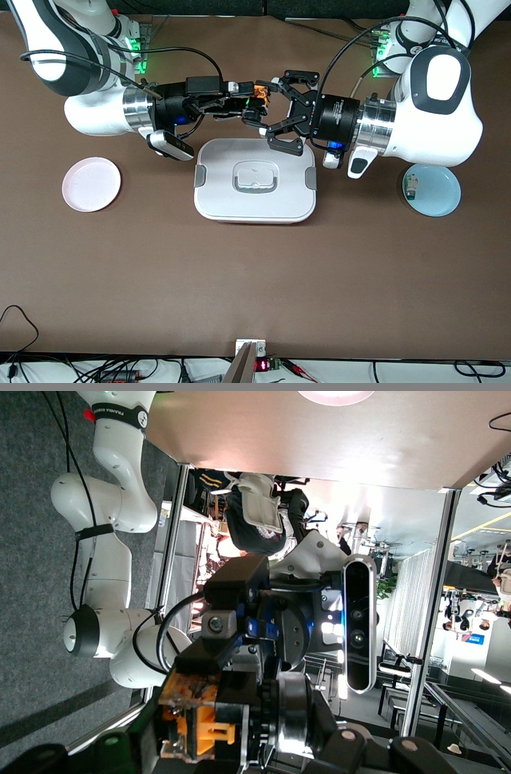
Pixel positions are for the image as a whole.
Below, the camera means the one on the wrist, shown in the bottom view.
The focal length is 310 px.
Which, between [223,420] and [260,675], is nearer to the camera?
[260,675]

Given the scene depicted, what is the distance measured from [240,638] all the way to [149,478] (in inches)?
54.57

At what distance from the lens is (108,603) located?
23.40 inches

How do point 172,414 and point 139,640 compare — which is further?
point 172,414

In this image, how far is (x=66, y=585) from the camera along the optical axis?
0.984 m

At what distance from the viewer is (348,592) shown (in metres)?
0.226

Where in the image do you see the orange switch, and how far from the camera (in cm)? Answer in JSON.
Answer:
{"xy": [200, 727], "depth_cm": 12.6}

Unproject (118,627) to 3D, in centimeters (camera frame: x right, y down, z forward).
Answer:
(-25.2, 7.5, 55.5)

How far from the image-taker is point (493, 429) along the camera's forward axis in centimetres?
79.6

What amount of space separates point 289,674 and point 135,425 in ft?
2.658

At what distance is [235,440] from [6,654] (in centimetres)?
97.7

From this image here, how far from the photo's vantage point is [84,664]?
1128 millimetres

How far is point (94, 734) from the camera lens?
1226mm

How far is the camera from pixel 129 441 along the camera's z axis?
74.4 centimetres

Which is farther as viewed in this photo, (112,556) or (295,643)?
(112,556)

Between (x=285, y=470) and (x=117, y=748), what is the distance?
1.382 meters

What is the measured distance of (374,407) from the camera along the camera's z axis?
78.0 cm

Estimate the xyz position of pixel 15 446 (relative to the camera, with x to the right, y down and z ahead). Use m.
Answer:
(-0.606, -0.349, 0.767)
